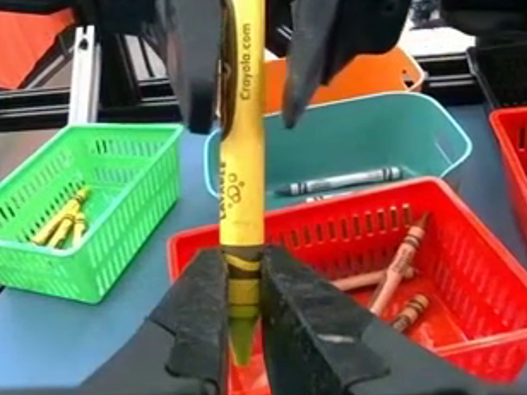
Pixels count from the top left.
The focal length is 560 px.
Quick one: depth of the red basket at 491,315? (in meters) 0.251 meters
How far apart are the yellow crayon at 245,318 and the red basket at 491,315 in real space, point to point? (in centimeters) 19.8 centimeters
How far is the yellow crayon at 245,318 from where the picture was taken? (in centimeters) 10.4 centimeters
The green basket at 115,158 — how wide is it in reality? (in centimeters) 15.5 centimeters
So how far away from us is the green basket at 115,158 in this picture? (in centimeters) 45.6 centimeters
